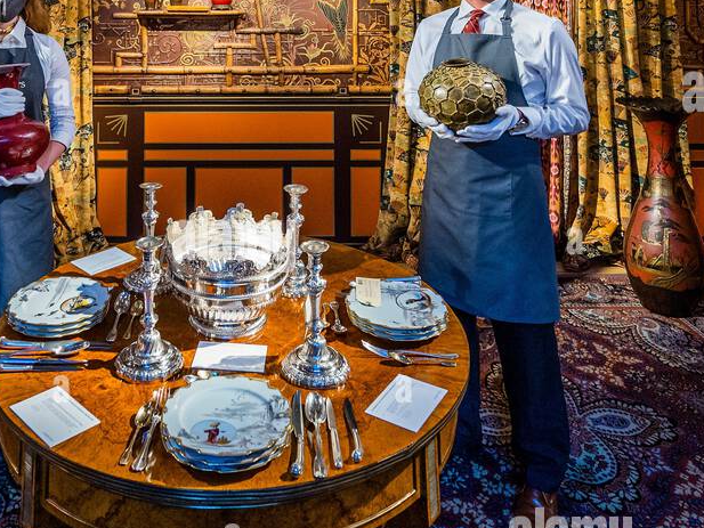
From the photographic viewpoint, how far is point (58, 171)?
523 centimetres

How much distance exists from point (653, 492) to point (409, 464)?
1.63m

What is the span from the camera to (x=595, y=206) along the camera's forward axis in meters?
5.75

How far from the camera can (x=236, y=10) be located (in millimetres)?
5285

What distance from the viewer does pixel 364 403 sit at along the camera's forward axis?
157 centimetres

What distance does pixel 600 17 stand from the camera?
5.64 m

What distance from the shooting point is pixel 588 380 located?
145 inches

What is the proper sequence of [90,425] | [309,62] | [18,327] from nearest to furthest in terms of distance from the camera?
[90,425]
[18,327]
[309,62]

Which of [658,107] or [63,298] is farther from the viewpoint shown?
[658,107]

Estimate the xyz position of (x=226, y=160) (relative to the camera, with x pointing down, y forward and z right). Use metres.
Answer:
(-0.75, 5.55, -0.92)

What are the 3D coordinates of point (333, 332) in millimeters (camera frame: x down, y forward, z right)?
(169, 1904, -52)

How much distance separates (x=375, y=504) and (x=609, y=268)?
14.5 ft

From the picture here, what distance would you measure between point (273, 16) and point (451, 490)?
12.8ft

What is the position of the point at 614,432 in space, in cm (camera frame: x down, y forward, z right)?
(67, 318, 100)

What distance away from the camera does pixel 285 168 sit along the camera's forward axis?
5.61 metres

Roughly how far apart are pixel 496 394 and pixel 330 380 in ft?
6.75

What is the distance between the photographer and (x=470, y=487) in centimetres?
273

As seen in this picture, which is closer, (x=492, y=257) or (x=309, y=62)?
(x=492, y=257)

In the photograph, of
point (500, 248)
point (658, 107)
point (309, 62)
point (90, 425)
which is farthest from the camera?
point (309, 62)

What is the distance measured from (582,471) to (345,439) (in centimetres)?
171

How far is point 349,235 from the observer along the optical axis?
5773 millimetres

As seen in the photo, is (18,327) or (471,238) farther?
(471,238)

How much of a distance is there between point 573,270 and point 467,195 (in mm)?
3037
